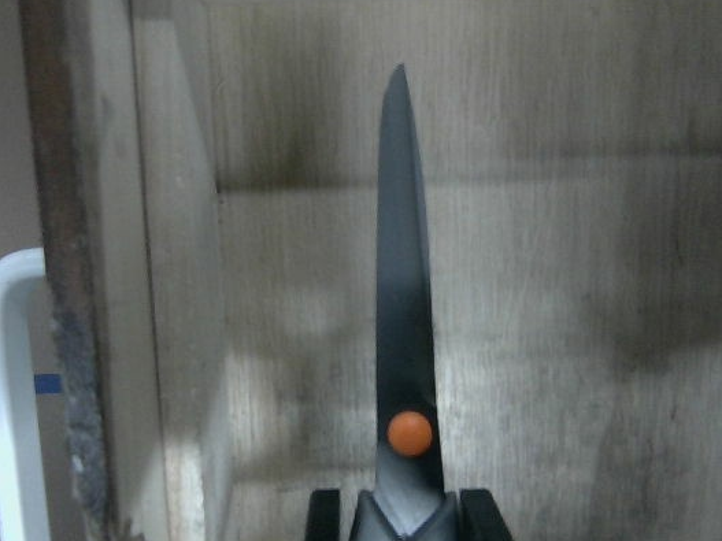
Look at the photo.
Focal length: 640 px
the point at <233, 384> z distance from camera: 0.198 metres.
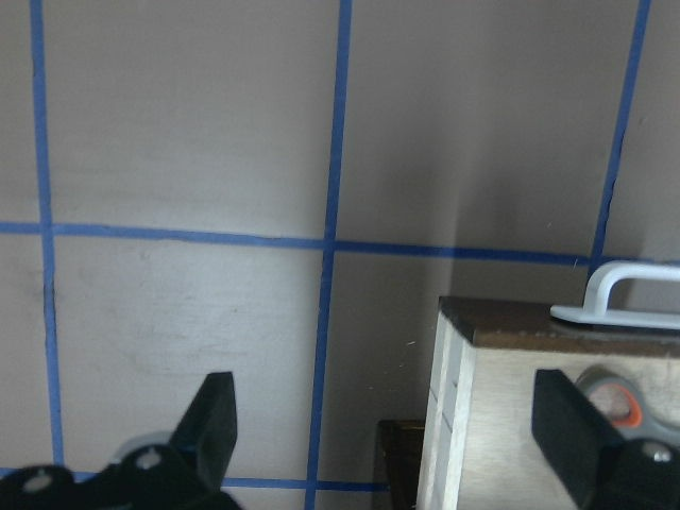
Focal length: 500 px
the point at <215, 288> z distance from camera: 0.438 metres.
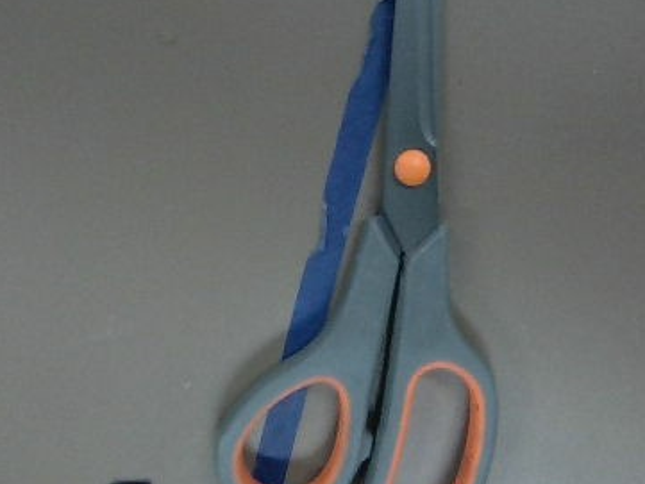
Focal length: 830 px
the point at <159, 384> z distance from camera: 0.246 metres.
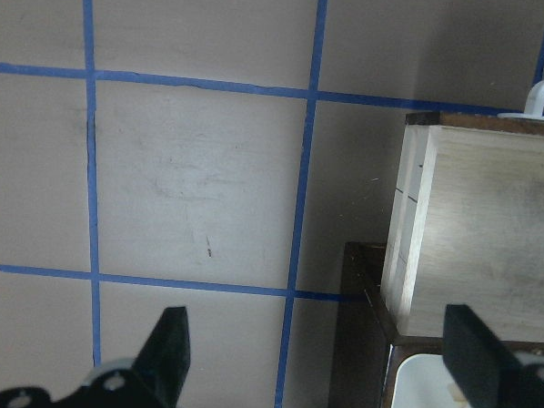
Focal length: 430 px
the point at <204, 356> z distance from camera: 0.550 metres.
